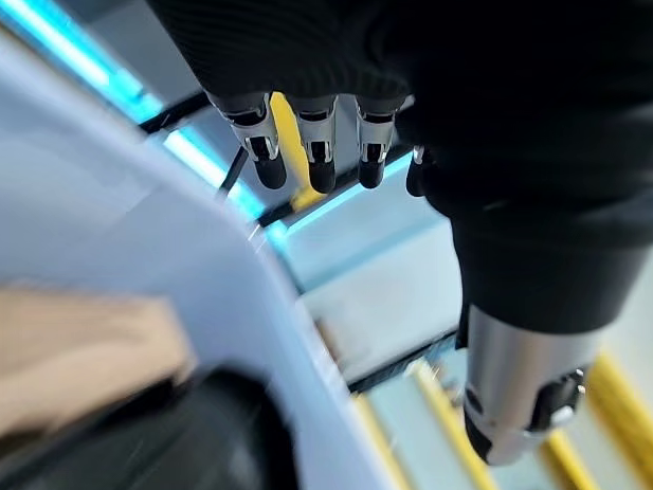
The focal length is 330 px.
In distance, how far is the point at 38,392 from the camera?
0.397 ft

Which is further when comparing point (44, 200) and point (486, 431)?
point (44, 200)

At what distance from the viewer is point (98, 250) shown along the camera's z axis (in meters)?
0.202

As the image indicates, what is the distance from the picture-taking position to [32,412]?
0.118 m

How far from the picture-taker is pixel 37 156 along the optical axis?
15.1cm

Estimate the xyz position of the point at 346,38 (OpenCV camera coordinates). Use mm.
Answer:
(4, -38, 64)

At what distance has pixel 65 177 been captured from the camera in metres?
0.165

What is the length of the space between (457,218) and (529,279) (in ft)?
0.056

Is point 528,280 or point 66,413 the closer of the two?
point 528,280

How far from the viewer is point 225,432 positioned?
0.150m

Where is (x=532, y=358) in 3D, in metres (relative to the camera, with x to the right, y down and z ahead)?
(0.042, 0.023, 0.066)

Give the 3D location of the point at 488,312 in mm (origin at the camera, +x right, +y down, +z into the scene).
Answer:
(34, 14, 68)

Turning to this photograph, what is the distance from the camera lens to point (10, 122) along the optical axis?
13.7 cm

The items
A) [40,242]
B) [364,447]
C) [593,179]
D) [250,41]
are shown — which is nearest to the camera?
[593,179]

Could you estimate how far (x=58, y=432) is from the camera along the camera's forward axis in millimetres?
123

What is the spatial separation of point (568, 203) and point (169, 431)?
160 millimetres

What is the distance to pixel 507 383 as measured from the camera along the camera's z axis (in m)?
0.071

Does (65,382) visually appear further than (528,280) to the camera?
Yes

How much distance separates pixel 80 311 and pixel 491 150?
0.169 m

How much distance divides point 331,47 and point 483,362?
7.4cm

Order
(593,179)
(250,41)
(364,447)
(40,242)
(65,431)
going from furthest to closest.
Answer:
(364,447)
(40,242)
(65,431)
(250,41)
(593,179)

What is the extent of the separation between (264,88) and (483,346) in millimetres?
84

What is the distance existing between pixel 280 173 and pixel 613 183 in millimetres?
148
